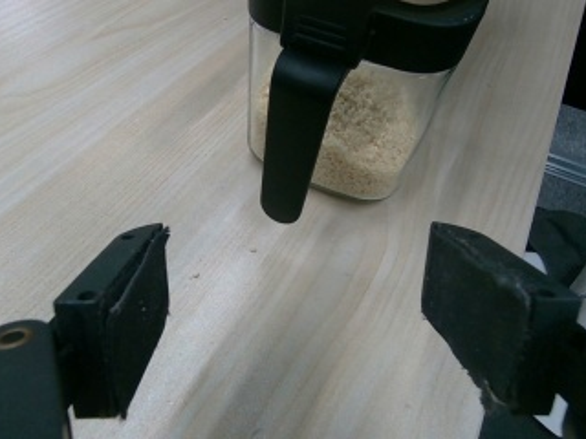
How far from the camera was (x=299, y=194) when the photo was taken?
0.135 m

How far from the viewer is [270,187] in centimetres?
13.6

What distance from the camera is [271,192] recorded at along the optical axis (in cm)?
13.7

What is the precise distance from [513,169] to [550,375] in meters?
0.154

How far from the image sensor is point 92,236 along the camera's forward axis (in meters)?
0.154

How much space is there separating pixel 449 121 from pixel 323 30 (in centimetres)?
13.5

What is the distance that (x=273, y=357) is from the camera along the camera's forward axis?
0.439 ft

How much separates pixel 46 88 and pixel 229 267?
0.493 feet

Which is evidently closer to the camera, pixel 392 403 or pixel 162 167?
pixel 392 403

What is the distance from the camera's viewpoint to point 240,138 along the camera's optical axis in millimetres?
196

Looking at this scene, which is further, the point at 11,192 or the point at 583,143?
the point at 583,143

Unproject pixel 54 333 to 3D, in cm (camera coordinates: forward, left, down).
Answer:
(6.3, 4.0, 1.9)

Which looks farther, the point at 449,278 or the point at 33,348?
the point at 449,278

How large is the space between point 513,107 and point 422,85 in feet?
0.426

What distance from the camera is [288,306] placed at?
5.73 inches

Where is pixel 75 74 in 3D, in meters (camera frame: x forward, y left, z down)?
(0.215, 0.122, -0.082)

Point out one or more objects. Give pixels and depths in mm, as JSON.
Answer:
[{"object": "jar", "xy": [354, 128], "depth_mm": 152}]

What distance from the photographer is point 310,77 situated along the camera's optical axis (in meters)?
0.109
